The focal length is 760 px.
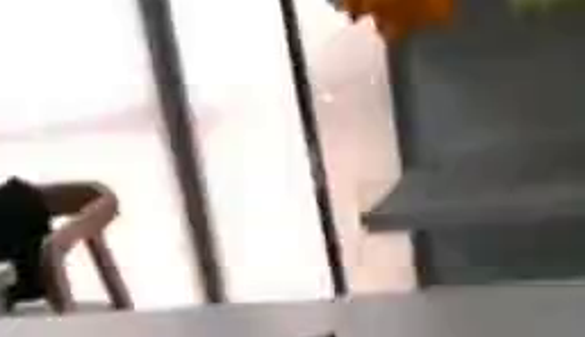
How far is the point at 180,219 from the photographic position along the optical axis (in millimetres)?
2181

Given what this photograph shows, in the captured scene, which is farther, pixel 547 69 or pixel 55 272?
pixel 55 272

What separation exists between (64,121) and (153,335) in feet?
5.519

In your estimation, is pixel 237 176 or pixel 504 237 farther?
pixel 237 176

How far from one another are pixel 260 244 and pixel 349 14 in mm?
981

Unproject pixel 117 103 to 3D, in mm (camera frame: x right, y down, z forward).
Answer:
(-452, -173, 2200)

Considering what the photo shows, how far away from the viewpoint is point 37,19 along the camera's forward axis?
2.252 m

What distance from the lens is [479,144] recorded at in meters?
1.521

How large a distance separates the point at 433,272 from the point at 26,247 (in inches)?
41.24

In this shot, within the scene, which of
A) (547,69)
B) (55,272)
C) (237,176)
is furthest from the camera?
(237,176)

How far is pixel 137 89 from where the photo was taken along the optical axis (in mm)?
2163

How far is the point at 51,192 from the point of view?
84.10 inches

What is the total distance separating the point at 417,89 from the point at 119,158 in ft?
3.278

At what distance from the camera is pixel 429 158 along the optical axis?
155.9 centimetres

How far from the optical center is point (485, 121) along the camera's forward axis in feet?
4.944

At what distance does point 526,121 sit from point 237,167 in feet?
2.739

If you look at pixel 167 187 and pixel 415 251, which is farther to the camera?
pixel 167 187

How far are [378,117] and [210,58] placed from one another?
47.9 cm

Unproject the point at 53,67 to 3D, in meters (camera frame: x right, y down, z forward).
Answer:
(-0.627, -0.274, 2.265)

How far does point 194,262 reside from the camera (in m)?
2.174

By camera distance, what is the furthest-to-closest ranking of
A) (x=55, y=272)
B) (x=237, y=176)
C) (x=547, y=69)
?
(x=237, y=176) → (x=55, y=272) → (x=547, y=69)

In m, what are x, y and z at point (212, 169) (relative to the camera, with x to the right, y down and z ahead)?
(-0.195, 0.004, 2.083)

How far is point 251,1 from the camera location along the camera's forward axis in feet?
6.305
